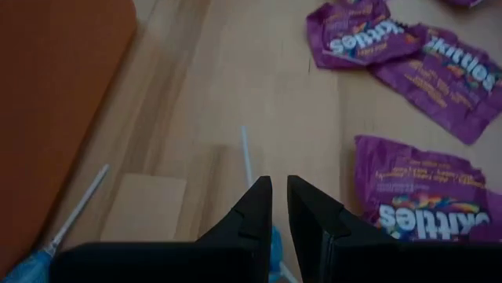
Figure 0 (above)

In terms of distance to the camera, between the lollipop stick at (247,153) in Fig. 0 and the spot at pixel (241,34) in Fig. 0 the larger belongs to the spot at pixel (241,34) in Fig. 0.
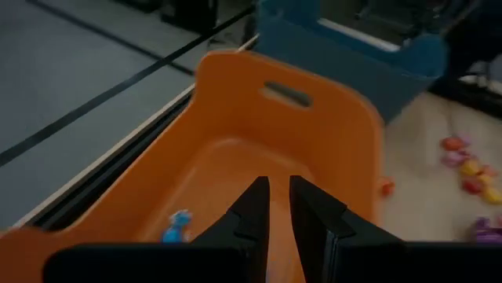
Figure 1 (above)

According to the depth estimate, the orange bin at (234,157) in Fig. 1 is 32.5 cm from the camera.
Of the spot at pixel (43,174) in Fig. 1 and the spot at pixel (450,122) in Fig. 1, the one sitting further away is the spot at pixel (43,174) in Fig. 1.
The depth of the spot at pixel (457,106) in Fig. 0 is 16.5 cm.
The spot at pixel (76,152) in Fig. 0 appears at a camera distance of 15.9 cm.
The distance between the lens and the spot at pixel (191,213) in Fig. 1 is 25.8 cm.
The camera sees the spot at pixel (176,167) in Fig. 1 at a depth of 27.5 cm.
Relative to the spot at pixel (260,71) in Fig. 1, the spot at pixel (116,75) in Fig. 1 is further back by 138.5 cm.
